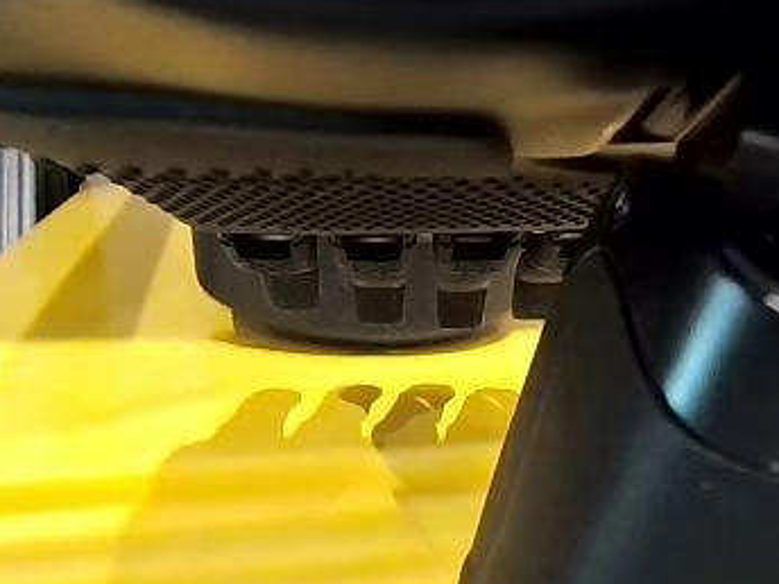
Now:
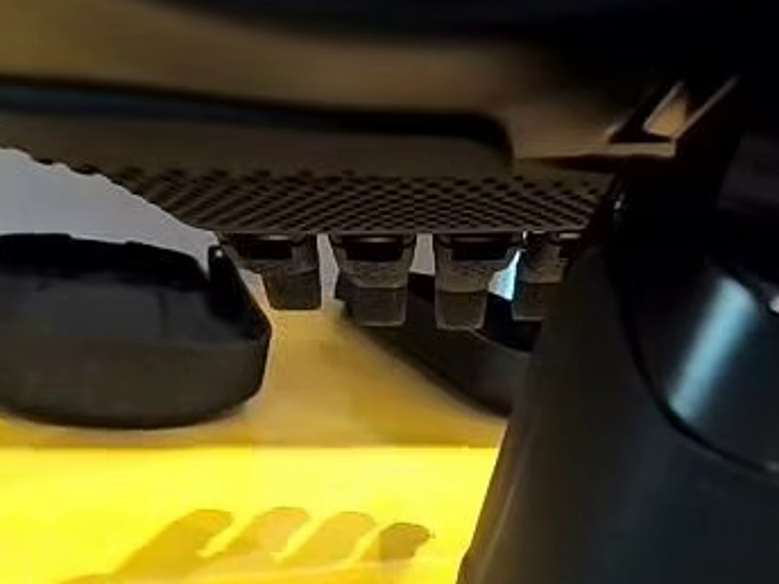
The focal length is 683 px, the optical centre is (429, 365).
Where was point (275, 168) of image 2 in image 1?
on the gripper
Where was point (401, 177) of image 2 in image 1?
on the gripper
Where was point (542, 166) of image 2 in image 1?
on the gripper
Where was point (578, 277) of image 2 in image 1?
on the gripper
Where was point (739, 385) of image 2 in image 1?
on the gripper
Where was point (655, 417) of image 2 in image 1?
on the gripper
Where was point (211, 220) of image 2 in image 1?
on the gripper
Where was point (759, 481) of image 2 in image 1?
on the gripper
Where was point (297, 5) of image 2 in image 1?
on the gripper
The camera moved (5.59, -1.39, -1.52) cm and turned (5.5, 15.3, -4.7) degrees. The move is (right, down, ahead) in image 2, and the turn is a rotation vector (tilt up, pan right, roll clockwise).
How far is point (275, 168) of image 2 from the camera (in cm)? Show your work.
Match in image 1: it moves with the camera, so can't triangulate
Estimated depth ≈ 7.2 cm
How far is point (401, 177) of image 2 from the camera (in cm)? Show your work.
Match in image 1: it moves with the camera, so can't triangulate
Estimated depth ≈ 7.4 cm
